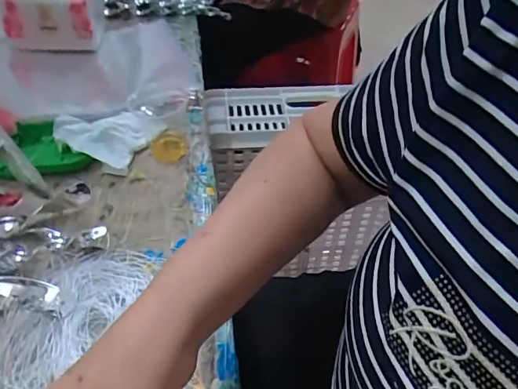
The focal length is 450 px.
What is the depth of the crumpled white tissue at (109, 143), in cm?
54.0
